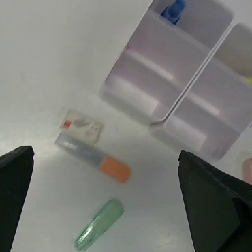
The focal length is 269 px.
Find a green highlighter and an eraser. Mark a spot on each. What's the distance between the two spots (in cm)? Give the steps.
Green highlighter: at (99, 225), depth: about 38.2 cm
Eraser: at (81, 124), depth: about 38.6 cm
Gap across the image: about 14.7 cm
Depth gap = 38.6 - 38.2 = 0.4 cm
Distance = sqrt(gap across the image^2 + depth gap^2) = sqrt(14.7^2 + 0.4^2) = 14.7 cm
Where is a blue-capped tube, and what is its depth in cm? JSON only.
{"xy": [173, 10], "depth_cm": 31.1}
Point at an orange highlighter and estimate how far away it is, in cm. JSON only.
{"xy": [113, 168], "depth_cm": 38.7}
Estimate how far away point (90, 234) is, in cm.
38.2
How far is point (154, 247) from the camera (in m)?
0.402
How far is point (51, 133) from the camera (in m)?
0.391
